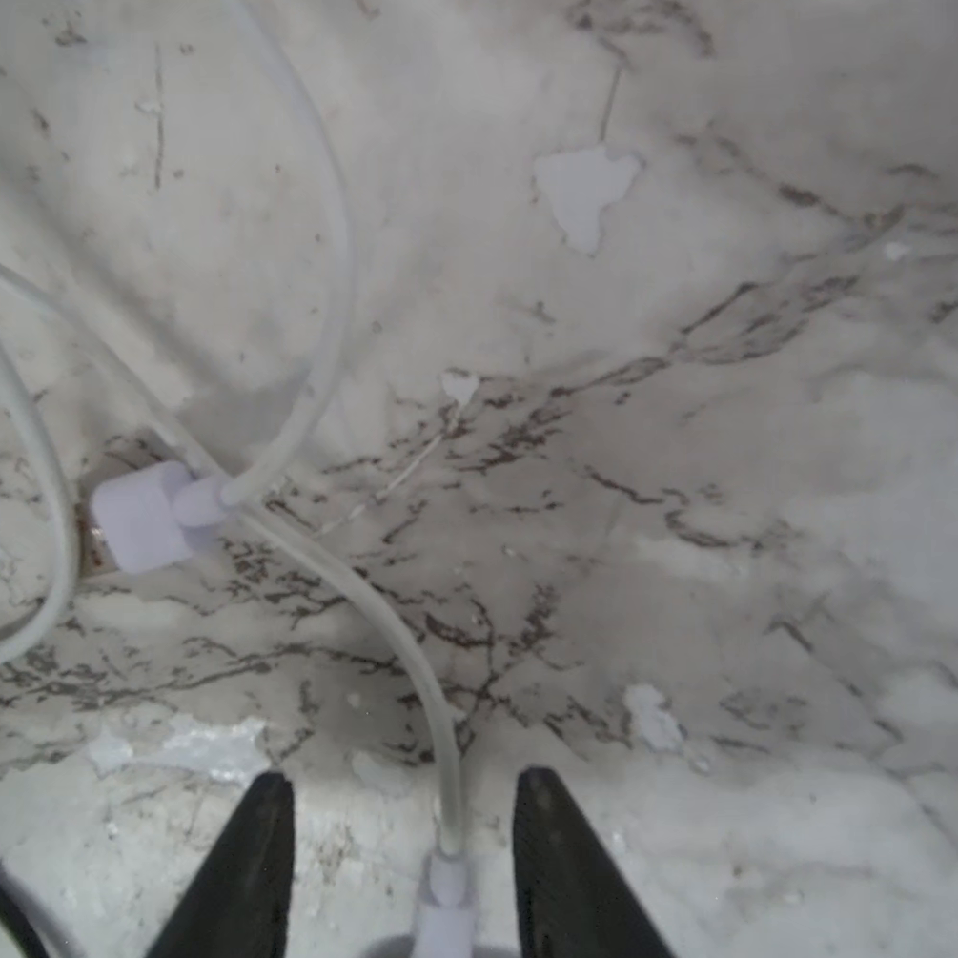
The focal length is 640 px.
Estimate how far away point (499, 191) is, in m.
0.10
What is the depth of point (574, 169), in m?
0.10
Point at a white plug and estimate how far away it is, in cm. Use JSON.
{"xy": [156, 510], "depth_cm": 10.4}
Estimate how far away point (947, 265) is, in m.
0.10
